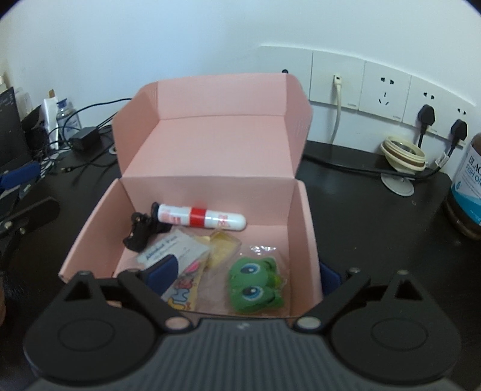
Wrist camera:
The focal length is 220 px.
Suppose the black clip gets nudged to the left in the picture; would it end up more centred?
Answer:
no
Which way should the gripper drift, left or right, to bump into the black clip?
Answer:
left
